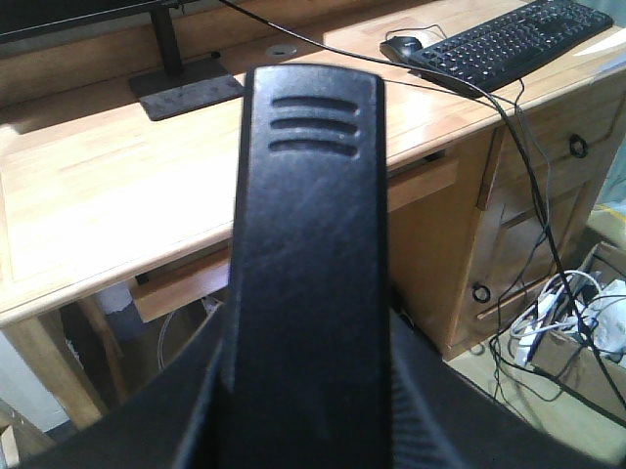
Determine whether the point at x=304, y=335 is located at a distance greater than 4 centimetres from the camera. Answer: Yes.
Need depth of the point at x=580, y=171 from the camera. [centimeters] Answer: 99.3 centimetres.
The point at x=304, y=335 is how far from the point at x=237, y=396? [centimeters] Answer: 1.5 centimetres.
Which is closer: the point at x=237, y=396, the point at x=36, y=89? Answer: The point at x=237, y=396.
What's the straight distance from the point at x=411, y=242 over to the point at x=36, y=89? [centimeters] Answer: 84.2 centimetres.
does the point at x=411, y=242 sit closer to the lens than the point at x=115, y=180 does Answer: No.
